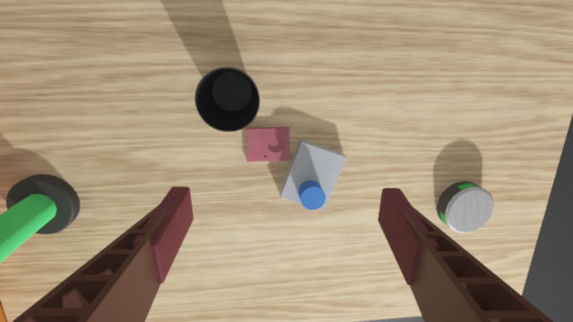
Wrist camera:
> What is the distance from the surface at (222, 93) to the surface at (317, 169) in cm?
18
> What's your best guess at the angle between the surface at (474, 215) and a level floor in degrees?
0
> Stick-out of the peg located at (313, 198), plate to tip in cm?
3
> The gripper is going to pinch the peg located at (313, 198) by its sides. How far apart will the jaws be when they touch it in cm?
4
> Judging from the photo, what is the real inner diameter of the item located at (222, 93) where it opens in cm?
7
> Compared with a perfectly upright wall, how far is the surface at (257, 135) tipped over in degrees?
90
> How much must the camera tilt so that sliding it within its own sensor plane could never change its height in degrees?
19
